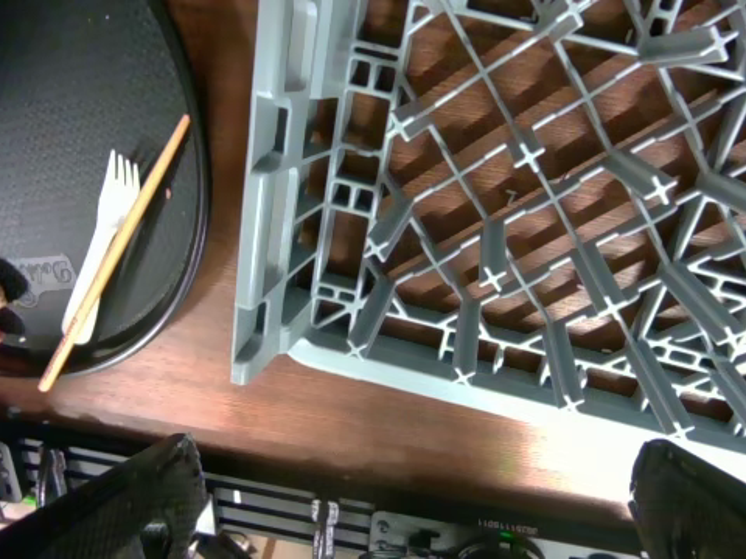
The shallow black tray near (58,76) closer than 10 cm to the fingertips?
nope
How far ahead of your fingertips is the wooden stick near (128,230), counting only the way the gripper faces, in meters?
0.236 m
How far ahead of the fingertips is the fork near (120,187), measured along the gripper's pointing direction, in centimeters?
24.9 cm
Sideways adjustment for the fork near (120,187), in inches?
7.7 in left
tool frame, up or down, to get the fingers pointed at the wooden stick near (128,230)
down
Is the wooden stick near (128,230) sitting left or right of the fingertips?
left
